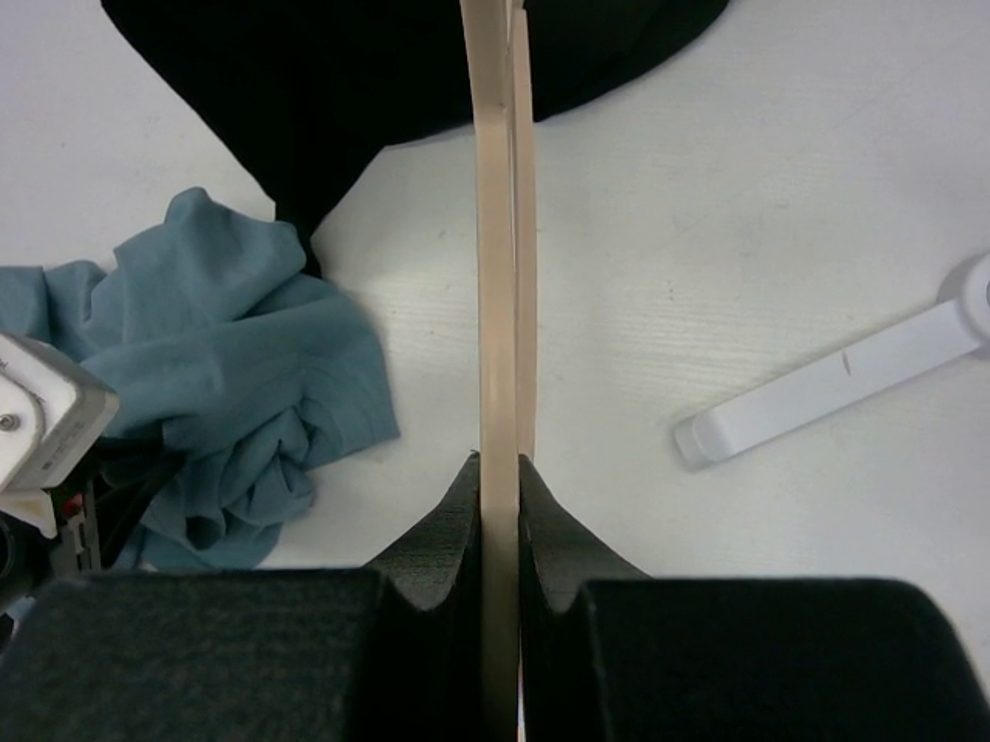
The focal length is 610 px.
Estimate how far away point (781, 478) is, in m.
0.348
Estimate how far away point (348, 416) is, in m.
0.396
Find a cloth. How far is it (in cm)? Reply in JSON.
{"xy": [235, 356], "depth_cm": 34.6}
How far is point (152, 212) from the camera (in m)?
0.476
